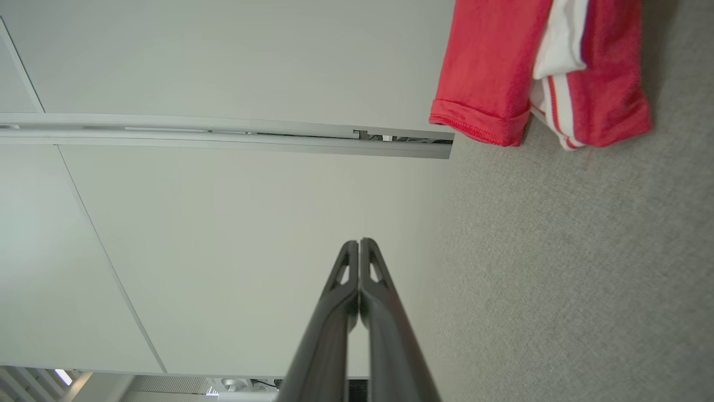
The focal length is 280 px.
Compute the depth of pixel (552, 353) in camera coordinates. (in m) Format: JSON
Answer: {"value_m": 0.18}
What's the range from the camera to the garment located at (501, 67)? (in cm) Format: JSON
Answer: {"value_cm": 15}
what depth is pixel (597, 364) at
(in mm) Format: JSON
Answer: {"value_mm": 146}
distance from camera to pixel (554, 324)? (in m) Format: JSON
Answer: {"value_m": 0.18}
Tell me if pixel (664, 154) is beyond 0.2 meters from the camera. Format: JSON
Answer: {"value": false}
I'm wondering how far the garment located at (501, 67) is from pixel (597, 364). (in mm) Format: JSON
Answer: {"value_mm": 174}
